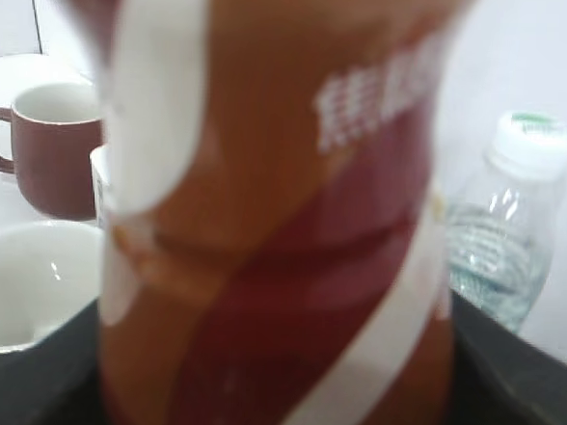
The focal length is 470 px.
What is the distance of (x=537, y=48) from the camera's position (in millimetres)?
239

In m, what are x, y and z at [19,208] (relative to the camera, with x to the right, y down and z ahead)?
(-0.184, -0.003, 0.334)

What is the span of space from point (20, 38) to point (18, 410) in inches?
22.93

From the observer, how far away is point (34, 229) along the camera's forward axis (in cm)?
22.6

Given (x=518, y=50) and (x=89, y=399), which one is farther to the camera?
(x=518, y=50)

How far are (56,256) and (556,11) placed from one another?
269 millimetres

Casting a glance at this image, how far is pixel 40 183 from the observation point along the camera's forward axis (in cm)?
31.4

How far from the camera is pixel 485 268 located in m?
0.217

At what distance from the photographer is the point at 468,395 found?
7.0cm

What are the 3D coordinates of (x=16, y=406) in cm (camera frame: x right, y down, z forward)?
(-3.5, 2.5, 6.3)

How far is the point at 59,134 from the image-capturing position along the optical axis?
30.0 cm

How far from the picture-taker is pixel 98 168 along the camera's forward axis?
0.841 feet

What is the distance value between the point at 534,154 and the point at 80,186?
267mm

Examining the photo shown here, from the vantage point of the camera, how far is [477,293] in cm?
22.0

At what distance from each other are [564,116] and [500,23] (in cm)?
5.8

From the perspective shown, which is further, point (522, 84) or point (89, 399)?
point (522, 84)

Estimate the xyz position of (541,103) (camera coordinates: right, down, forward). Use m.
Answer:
(0.135, -0.057, 0.247)

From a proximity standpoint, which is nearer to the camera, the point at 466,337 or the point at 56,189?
the point at 466,337

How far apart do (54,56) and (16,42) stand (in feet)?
0.161

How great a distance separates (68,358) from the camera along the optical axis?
0.250 feet
